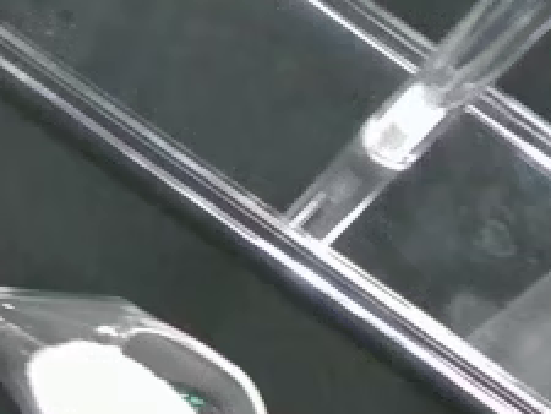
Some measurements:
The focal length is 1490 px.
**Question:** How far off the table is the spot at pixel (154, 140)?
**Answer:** 0.0 inches

